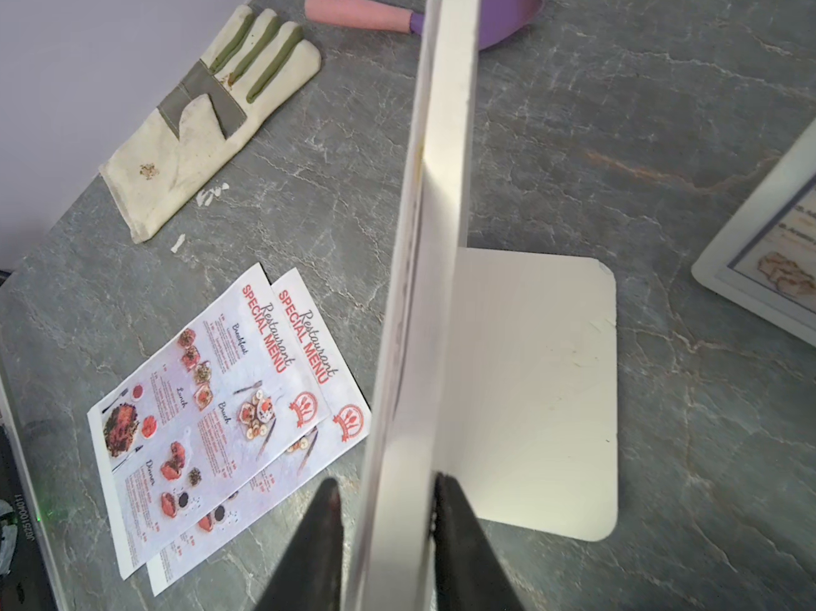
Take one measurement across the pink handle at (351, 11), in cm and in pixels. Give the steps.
Actual size ≈ 9.9 cm
Edge pixels: (305, 3), (409, 22)
Size in pixels = √((409 − 305)² + (22 − 3)²) = 106 px
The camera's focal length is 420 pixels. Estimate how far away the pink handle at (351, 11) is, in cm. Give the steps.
Distance from the camera = focal length × actual size / size in pixels = 420 × 9.9 / 106 = 39.2 cm
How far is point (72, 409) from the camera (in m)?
0.390
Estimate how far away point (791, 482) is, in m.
0.213
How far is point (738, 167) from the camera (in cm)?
26.2
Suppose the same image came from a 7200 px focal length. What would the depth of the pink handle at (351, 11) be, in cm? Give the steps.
Distance from the camera = focal length × actual size / size in pixels = 7200 × 9.9 / 106 = 672.5 cm
